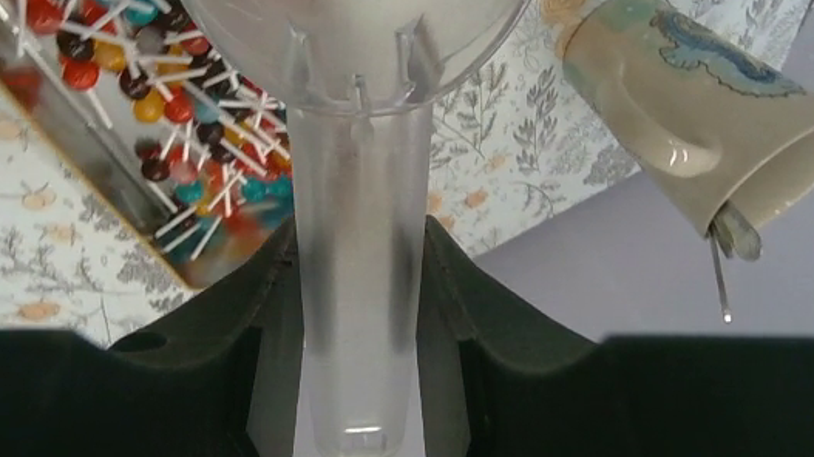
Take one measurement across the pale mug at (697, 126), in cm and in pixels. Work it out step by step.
Physical size ≈ 15.8 cm
Edges: (565, 46), (805, 192)
Size in the image = √((805 - 565)² + (192 - 46)²) = 281 px
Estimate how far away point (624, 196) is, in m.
0.589
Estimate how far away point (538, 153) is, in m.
0.462
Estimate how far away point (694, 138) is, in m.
0.304
